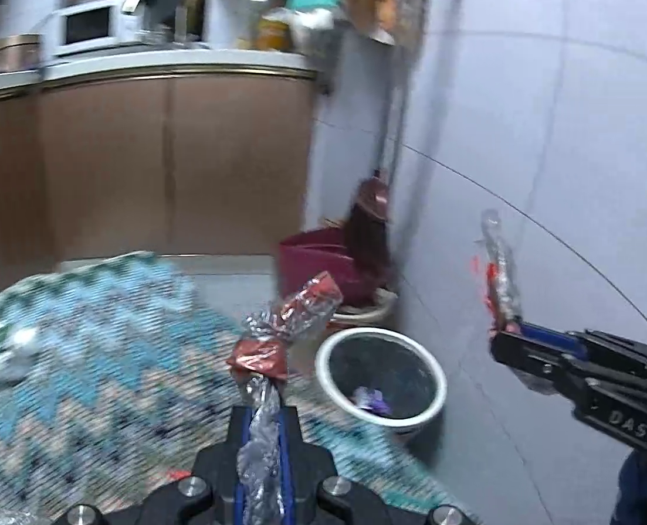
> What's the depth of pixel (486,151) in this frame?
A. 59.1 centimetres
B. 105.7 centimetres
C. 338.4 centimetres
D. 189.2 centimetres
A
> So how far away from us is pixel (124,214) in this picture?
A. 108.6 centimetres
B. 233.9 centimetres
A
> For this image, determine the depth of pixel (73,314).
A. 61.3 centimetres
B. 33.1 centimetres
B
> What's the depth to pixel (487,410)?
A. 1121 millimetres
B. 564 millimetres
B
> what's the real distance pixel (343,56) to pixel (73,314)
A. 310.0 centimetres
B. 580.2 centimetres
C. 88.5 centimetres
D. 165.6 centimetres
C
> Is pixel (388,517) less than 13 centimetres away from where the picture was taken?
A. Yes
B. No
A
